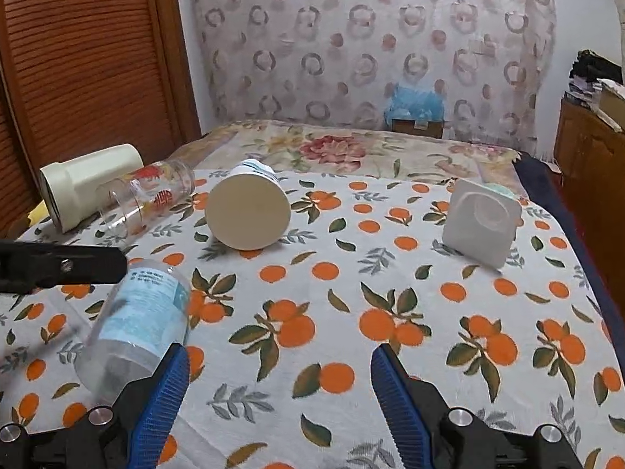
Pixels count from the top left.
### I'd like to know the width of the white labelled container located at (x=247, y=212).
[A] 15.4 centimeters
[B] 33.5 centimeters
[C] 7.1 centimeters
C

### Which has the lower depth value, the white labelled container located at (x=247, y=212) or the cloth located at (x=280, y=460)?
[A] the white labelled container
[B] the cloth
B

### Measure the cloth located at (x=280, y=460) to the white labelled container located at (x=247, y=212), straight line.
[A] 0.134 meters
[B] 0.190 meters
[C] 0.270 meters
B

